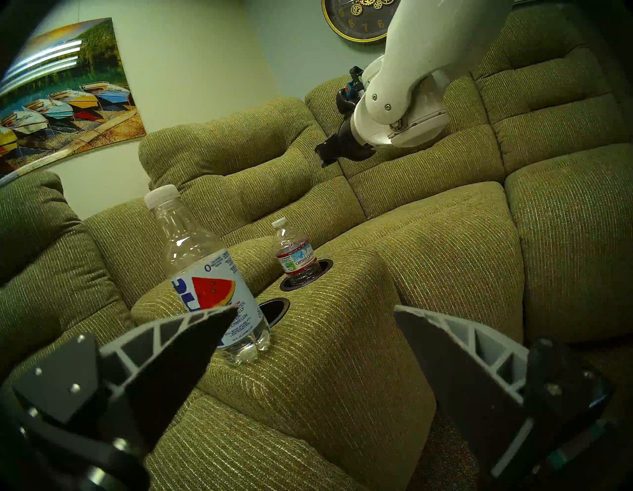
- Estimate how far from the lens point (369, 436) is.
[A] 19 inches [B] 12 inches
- [B]
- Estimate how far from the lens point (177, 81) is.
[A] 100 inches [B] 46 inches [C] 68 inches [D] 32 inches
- [B]
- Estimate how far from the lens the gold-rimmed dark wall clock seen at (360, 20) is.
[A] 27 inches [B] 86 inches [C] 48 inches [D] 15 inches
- [C]
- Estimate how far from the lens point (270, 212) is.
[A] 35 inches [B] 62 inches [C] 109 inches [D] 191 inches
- [A]
